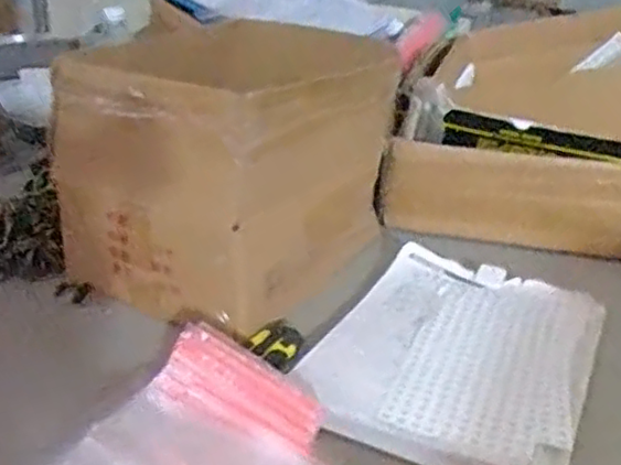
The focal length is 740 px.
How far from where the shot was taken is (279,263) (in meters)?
0.719

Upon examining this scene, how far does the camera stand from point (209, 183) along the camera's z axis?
0.674 meters

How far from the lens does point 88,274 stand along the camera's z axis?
2.581 feet

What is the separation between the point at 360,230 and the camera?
92.5 centimetres

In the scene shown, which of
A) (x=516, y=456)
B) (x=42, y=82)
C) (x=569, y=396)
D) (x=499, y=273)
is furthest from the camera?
(x=42, y=82)

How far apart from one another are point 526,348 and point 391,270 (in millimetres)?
175

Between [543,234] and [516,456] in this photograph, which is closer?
[516,456]

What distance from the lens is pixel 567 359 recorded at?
0.701 meters

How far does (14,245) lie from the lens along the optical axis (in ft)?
2.721

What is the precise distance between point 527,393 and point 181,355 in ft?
0.998

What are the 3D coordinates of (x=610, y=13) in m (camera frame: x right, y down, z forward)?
(0.386, -0.282, 0.967)

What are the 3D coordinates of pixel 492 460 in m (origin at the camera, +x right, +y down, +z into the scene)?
(0.141, 0.177, 0.578)

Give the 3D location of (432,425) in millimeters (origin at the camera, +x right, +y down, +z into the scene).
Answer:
(100, 159, 609)

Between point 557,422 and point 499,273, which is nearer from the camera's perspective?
point 557,422

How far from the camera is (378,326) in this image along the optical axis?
74.2 cm

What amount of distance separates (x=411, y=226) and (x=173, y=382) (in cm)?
44.2

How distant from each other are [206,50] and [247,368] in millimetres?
485

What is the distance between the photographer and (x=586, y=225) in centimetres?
88.6

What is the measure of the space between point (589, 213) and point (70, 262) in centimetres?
60.0

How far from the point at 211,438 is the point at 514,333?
33.8 cm

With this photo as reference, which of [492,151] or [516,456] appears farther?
[492,151]

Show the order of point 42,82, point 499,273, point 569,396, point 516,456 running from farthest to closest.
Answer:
1. point 42,82
2. point 499,273
3. point 569,396
4. point 516,456

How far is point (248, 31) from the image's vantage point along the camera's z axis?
92.0 centimetres
